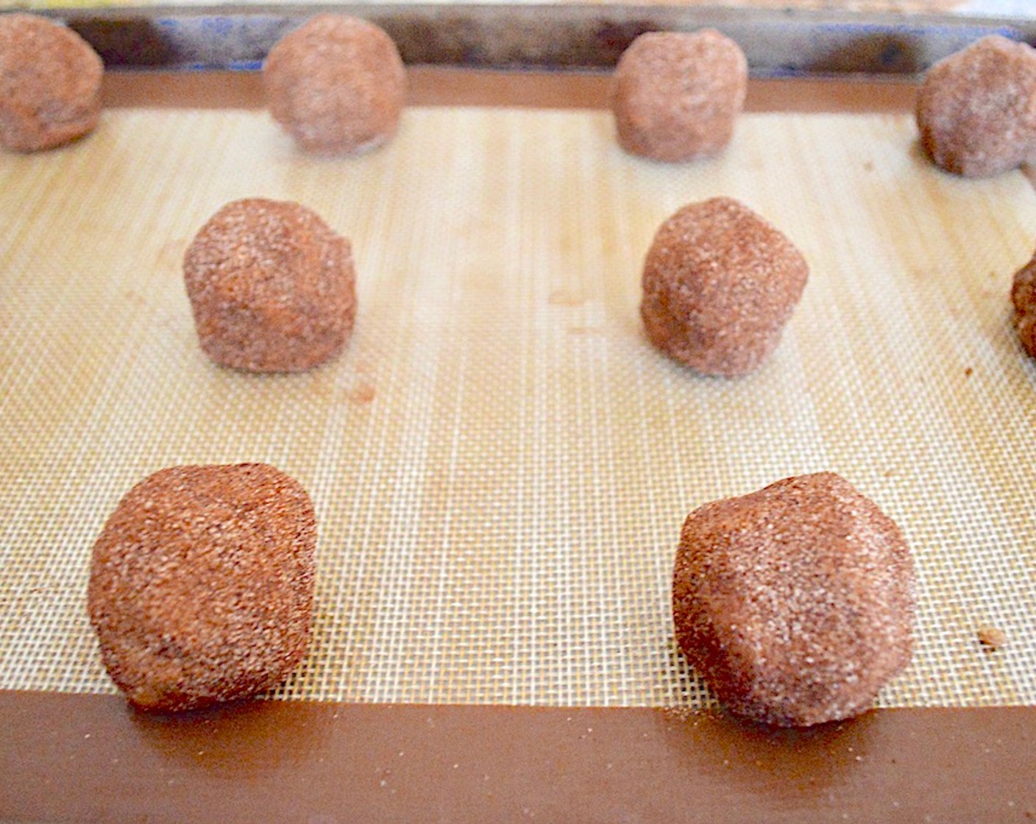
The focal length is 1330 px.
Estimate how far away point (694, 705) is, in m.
0.198
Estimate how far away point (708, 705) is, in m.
0.197
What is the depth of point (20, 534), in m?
0.218
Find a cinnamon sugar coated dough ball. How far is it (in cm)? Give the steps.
Location: (205, 585)
Endpoints: (141, 706), (267, 466)
Apparent span = sqrt((267 - 141)^2 + (706 - 466)^2) = 271 px
Real span ≈ 3.9 cm
Depth = focal length * real span / apparent span = 1330 * 3.9 / 271 = 19.1 cm
